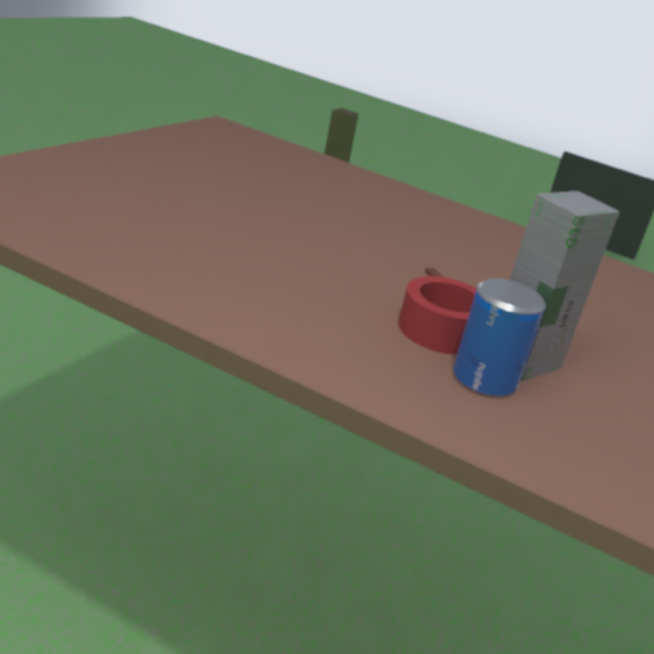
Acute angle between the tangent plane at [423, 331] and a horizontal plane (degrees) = 90°
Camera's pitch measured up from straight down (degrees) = 62°
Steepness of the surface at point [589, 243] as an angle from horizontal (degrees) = 90°
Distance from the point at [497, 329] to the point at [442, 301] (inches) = 7 in
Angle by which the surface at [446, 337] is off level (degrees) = 90°
